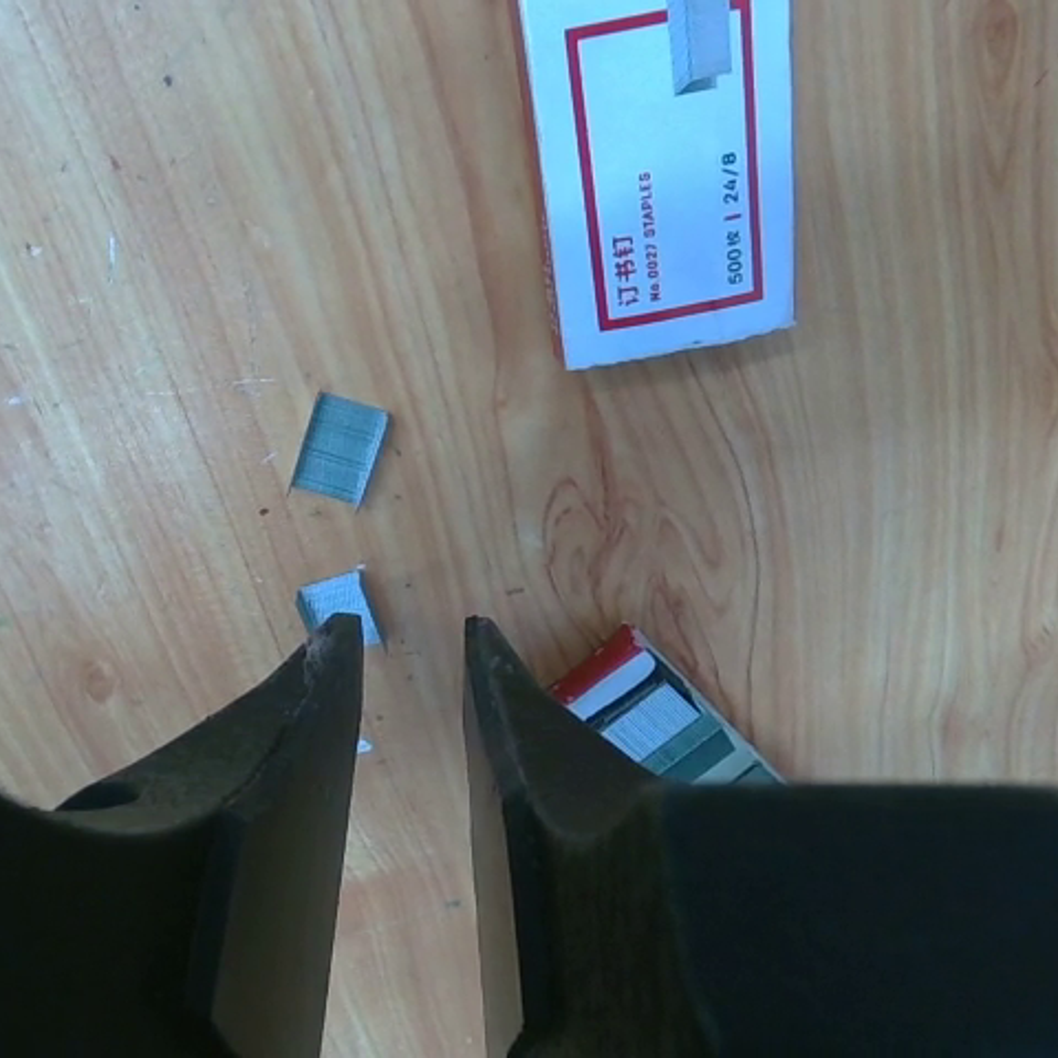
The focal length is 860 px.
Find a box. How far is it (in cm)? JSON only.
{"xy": [666, 188], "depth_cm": 12.7}
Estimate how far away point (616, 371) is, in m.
0.152
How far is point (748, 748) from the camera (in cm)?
18.2
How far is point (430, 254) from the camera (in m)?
0.141
